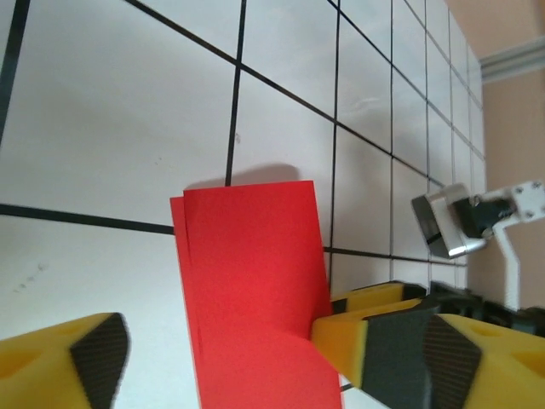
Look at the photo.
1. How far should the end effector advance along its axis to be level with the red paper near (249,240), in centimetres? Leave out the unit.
8.8
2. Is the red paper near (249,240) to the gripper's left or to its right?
left
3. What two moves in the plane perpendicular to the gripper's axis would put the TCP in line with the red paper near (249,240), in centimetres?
left 1.4 / down 2.6
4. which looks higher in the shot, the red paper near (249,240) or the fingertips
the red paper near (249,240)
